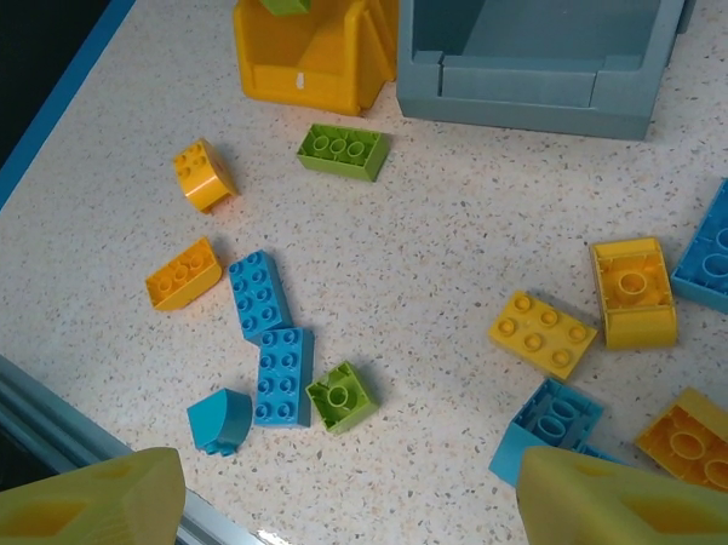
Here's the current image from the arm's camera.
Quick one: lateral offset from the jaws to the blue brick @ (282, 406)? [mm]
40 to the left
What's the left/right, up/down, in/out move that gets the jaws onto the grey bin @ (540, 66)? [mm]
113 to the right, 71 up, 235 forward
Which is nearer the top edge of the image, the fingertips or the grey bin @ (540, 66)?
the grey bin @ (540, 66)
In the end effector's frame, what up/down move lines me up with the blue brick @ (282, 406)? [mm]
122 down
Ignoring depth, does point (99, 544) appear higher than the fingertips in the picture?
no
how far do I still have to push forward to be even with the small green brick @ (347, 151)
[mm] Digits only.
299
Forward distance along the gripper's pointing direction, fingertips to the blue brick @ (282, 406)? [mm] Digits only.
169
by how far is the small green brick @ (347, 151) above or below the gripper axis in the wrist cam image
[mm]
11 up
